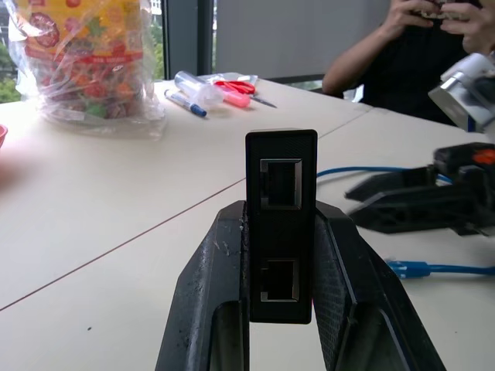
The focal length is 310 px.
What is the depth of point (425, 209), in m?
0.190
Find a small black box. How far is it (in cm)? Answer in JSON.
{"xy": [281, 224], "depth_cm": 8.4}
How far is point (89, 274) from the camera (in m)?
0.187
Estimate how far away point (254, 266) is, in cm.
8.6
